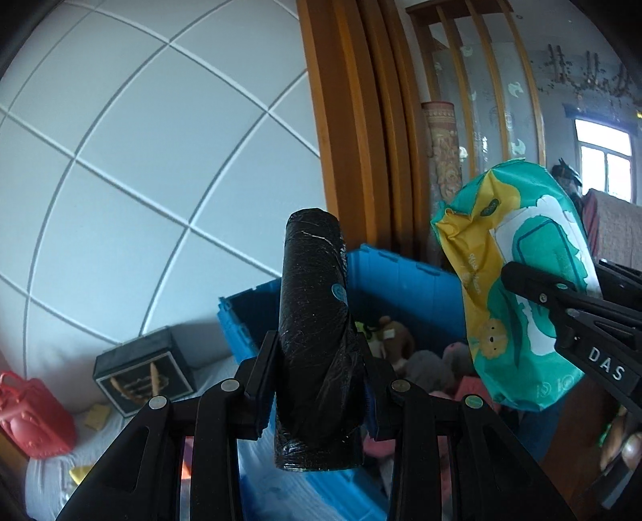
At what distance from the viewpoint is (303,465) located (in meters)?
0.071

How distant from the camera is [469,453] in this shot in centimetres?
4.5

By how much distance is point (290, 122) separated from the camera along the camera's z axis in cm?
69.3

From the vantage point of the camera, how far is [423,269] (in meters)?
0.502

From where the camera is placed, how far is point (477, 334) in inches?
4.66

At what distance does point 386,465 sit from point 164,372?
59.0cm

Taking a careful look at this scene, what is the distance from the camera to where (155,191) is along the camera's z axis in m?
0.536

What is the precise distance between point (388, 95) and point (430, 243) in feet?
2.186

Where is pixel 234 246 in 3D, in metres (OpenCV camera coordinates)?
(-0.247, -0.083, 0.714)

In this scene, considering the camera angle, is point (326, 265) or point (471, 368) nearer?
point (326, 265)

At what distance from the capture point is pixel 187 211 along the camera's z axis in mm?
604

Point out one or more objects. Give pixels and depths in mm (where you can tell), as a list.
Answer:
- blue crate [401,276]: 557 mm
- red toy basket [32,417]
- pack [492,307]: 121 mm
- black box [144,368]: 504 mm

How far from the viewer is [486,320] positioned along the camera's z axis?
0.118 metres

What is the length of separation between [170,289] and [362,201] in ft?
2.194

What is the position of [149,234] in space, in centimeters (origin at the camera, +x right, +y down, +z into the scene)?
(-45.4, -10.8, 55.7)

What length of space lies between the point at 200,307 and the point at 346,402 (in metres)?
0.718

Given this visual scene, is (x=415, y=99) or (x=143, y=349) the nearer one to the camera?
(x=143, y=349)

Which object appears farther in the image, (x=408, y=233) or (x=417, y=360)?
(x=408, y=233)
